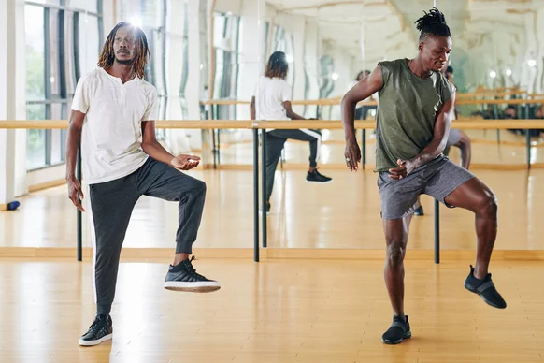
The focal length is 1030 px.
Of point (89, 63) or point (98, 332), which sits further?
point (89, 63)

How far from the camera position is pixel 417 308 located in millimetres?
5693

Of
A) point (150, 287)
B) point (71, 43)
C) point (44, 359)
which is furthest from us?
point (71, 43)

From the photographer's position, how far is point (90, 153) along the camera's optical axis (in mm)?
4919

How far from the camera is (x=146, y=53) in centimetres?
495

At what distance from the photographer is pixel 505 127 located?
6960mm

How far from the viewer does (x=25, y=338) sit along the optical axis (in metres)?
5.05

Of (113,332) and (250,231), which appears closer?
(113,332)

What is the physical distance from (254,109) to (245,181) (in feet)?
5.84

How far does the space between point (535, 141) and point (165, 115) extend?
452 centimetres

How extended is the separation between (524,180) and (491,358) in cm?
755

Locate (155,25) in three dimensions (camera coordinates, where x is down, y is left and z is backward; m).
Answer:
(-1.83, 1.37, -12.12)

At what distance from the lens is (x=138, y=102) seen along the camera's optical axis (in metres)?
4.91

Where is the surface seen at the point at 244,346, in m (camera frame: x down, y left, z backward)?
(0.78, 0.13, -4.89)

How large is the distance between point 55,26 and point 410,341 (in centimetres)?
799

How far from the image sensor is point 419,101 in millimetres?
4852

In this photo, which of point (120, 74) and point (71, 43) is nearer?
point (120, 74)

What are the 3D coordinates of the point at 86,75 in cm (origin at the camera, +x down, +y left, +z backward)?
(-50, 87, -485)

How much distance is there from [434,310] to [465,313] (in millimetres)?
192

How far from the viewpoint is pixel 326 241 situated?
7.84 meters

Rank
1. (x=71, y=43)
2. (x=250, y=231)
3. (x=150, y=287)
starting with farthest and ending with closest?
(x=71, y=43), (x=250, y=231), (x=150, y=287)

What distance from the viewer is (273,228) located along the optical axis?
8562 mm

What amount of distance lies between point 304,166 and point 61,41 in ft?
10.5
